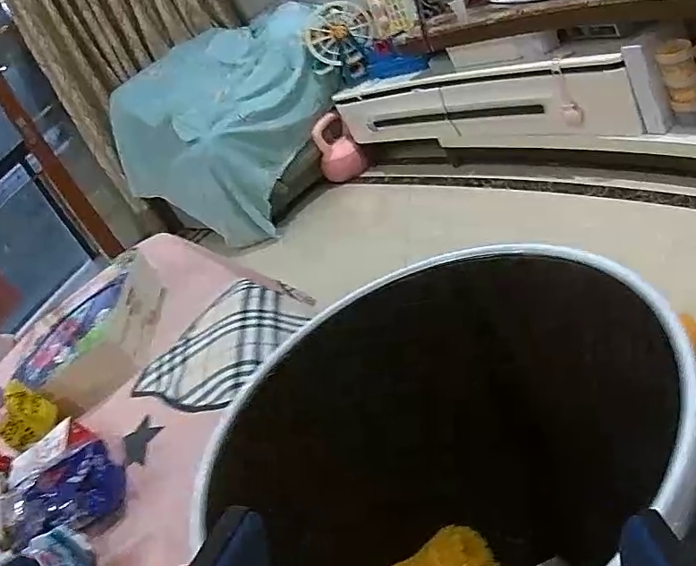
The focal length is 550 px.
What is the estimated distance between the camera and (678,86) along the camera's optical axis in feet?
3.184

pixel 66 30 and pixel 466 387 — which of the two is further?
pixel 66 30

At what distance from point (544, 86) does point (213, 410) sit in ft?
3.828

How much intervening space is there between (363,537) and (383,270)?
1.173 metres

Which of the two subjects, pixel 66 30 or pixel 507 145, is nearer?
pixel 507 145

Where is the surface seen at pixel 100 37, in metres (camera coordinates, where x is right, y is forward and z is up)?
(-1.247, 2.333, 1.232)

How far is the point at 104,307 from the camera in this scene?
0.479m

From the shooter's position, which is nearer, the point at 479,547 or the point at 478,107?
the point at 479,547

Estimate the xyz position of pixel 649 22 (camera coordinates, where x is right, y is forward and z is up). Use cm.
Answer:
(63.2, 100.1, 61.3)

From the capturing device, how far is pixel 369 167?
2049mm

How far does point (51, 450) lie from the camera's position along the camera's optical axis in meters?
0.353

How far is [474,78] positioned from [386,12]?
527 millimetres

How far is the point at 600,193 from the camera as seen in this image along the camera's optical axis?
118.6 cm

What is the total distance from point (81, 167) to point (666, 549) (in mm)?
2976

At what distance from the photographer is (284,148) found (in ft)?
6.363

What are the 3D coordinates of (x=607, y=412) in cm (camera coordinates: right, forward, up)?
(12.2, 23.3, -5.9)

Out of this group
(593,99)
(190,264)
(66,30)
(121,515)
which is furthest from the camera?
(66,30)

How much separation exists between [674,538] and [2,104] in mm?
3027

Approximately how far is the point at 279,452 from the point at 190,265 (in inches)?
16.08

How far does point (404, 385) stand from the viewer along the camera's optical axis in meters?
0.287

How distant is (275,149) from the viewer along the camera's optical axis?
1928mm

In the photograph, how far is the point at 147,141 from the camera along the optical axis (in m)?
2.206

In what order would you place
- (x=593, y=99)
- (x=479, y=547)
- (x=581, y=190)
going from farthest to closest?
1. (x=581, y=190)
2. (x=593, y=99)
3. (x=479, y=547)
